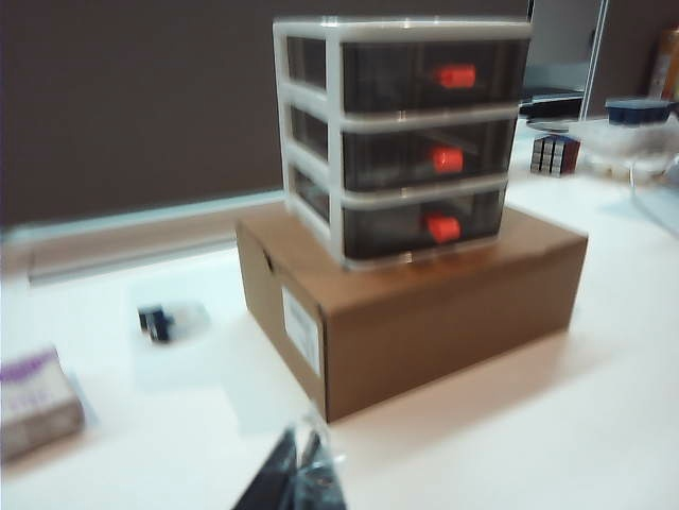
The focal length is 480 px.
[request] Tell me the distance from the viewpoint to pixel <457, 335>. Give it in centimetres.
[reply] 35.7 centimetres
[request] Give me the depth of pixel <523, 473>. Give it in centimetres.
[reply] 28.8 centimetres
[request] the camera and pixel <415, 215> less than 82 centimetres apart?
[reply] Yes
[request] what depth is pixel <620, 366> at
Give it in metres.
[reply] 0.378 metres
